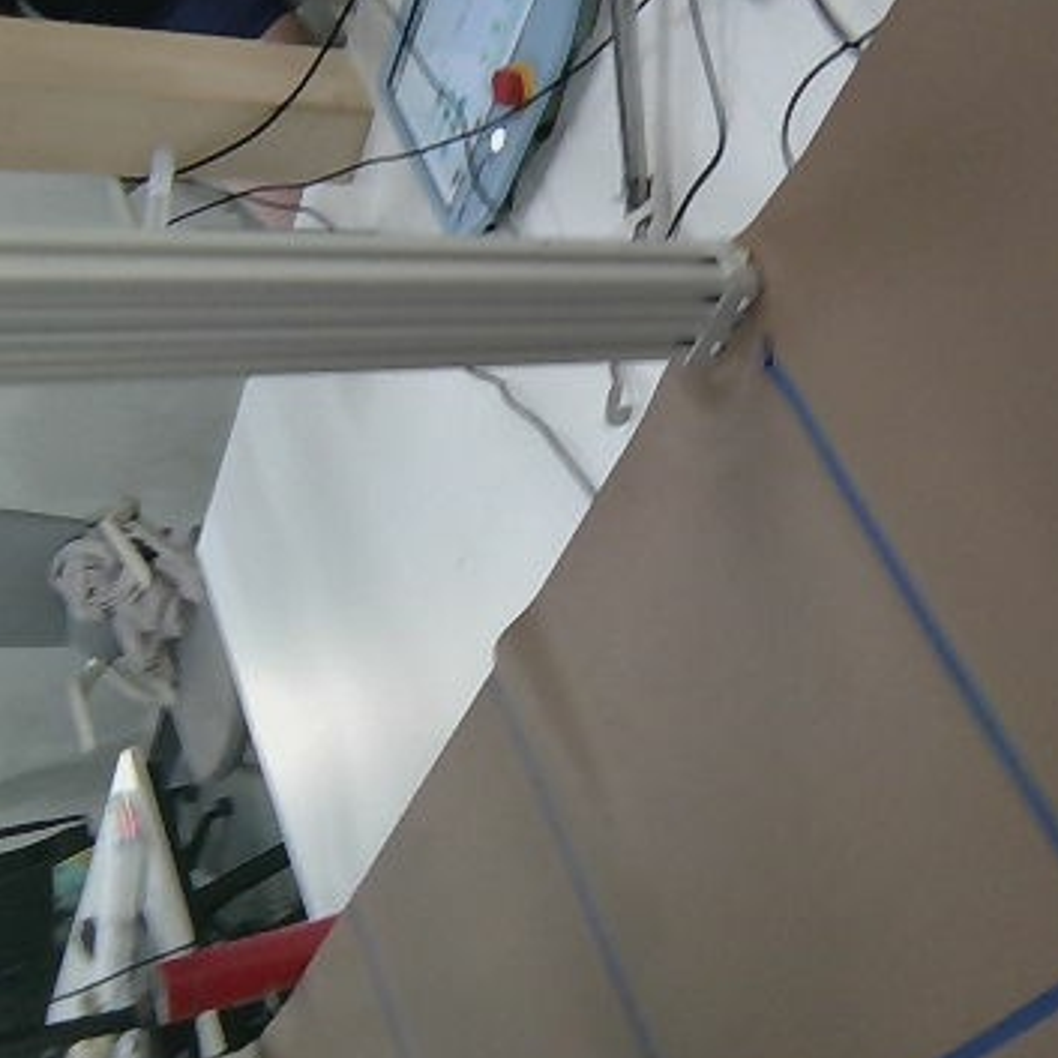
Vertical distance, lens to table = 48.1cm.
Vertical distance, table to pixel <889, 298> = 0.0cm.
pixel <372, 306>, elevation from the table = 19.4cm.
